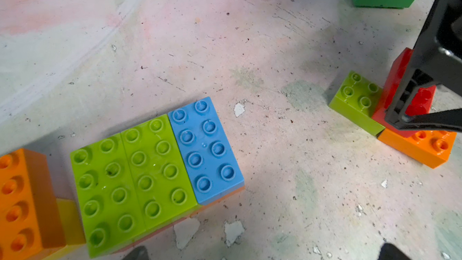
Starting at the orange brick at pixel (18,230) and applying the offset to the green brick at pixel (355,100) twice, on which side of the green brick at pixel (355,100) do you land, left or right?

right

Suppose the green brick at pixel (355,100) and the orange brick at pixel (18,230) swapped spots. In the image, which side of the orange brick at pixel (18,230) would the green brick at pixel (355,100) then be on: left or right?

left

